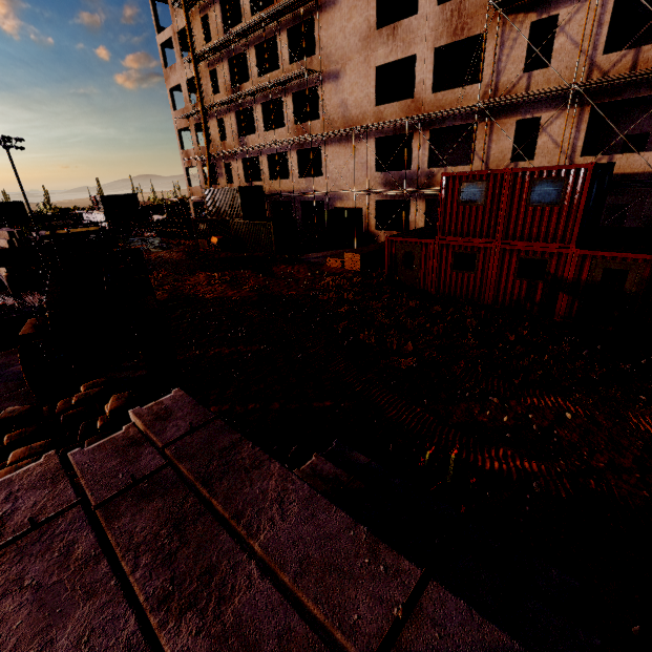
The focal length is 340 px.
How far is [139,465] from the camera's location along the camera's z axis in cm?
289

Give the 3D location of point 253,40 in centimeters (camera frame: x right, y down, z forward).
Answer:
(-594, -2339, 2759)

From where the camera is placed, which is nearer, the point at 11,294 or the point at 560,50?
the point at 560,50

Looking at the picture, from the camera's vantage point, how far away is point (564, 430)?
283 inches

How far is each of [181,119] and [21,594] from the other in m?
46.5

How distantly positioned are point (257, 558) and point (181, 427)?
1.57 metres

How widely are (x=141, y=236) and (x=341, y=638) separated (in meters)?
49.5

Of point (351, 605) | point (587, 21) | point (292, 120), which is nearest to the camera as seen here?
point (351, 605)

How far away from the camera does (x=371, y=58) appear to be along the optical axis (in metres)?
21.7

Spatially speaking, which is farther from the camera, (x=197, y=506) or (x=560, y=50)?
(x=560, y=50)

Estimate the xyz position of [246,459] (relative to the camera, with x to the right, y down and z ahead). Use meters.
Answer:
(-0.69, 1.15, 2.89)

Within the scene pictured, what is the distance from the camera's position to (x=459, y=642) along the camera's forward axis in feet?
5.52

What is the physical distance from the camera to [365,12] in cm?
2097

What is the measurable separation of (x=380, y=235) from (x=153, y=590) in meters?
25.5

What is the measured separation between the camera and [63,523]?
2.42 m

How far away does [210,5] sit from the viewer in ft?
96.9

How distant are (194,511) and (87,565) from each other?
0.67 m

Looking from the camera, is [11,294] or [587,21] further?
[11,294]

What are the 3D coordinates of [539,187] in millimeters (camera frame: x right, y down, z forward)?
(7208, -4692, 11424)

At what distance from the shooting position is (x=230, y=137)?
33.4m

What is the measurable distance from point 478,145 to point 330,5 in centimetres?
1414

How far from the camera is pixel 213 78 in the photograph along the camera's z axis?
3274 cm

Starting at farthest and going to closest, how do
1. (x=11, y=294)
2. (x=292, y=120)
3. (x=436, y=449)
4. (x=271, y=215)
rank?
(x=271, y=215) → (x=292, y=120) → (x=11, y=294) → (x=436, y=449)
